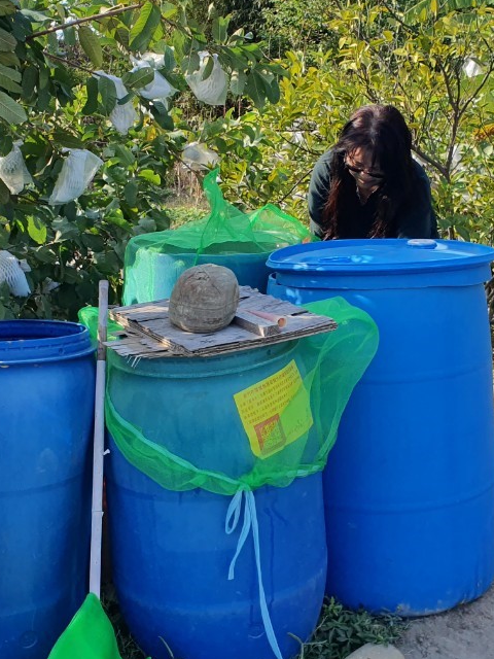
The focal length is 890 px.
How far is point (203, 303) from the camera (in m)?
2.09
